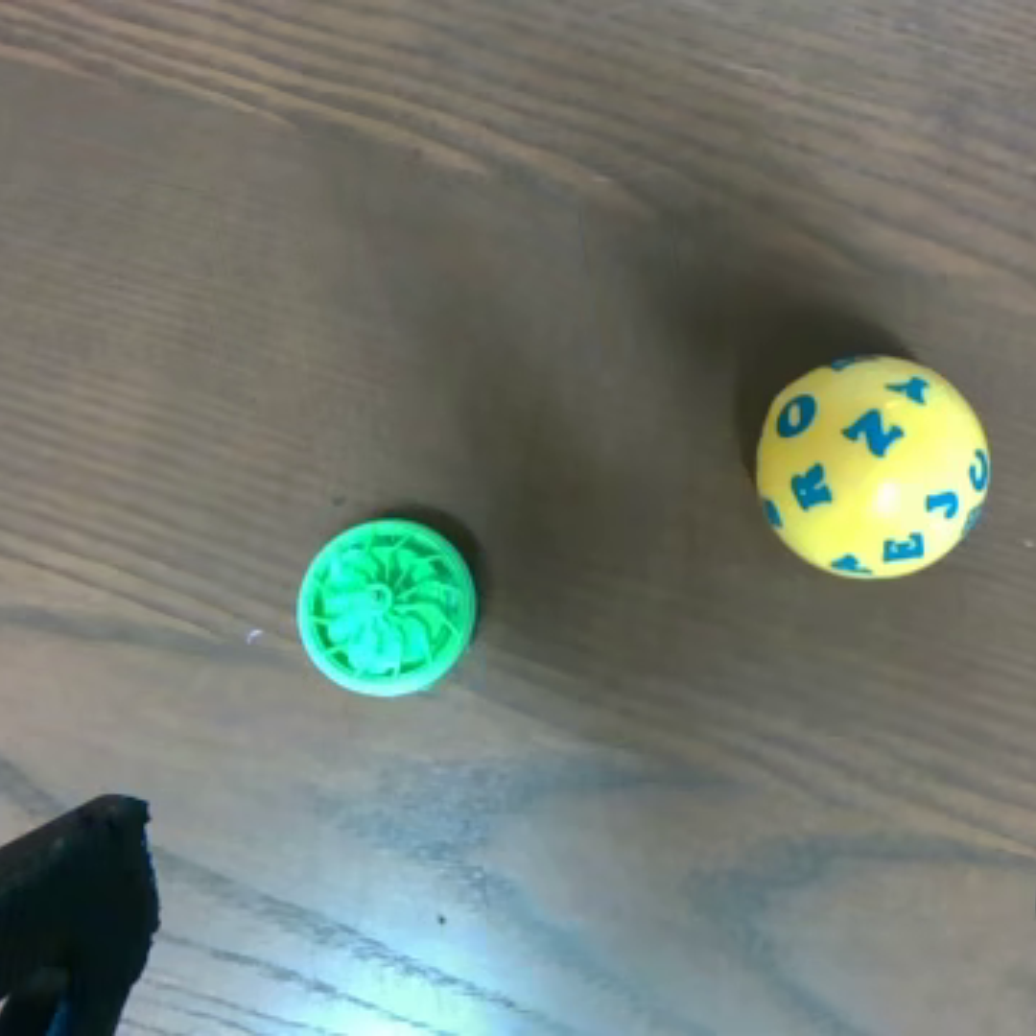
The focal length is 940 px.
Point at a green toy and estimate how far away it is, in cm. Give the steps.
Pixel: (389, 588)
Edge pixels: (309, 568), (466, 647)
Size in pixels = √((466 - 309)² + (647 - 568)²) = 176 px
Real size ≈ 5.1 cm
Distance = focal length · real size / size in pixels = 940 · 5.1 / 176 = 27.2 cm
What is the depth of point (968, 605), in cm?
30.4
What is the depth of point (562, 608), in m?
0.299
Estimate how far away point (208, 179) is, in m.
0.328
